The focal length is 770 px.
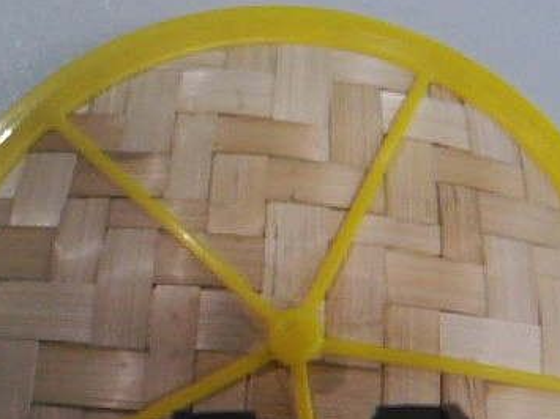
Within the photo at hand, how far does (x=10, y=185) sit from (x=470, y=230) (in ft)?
0.434

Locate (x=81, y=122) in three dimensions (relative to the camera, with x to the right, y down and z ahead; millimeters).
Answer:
(-58, -25, 232)

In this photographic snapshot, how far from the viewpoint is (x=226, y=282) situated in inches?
8.12

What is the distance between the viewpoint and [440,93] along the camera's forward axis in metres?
0.241

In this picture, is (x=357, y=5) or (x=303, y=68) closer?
(x=303, y=68)

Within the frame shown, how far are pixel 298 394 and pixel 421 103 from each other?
98 mm

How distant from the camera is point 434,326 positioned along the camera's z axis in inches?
8.19

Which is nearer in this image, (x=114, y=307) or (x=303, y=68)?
(x=114, y=307)

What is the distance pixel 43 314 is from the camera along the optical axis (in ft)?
0.689

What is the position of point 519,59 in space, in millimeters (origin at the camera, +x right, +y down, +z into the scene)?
(83, -52, 271)

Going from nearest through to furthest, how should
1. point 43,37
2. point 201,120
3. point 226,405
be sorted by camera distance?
point 226,405 → point 201,120 → point 43,37

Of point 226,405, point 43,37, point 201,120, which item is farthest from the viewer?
point 43,37

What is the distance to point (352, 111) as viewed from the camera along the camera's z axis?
0.233 m

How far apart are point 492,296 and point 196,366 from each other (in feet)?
0.277

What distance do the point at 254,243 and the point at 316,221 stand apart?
0.018 metres

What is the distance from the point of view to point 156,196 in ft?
0.716

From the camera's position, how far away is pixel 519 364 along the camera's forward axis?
0.211 metres

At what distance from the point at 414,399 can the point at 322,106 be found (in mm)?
89

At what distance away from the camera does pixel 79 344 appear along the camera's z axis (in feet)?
0.676

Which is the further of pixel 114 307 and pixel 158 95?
pixel 158 95

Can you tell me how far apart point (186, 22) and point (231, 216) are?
69 mm

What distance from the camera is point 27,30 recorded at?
0.864ft

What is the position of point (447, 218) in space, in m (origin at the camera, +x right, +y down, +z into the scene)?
(0.048, 0.002, 0.221)
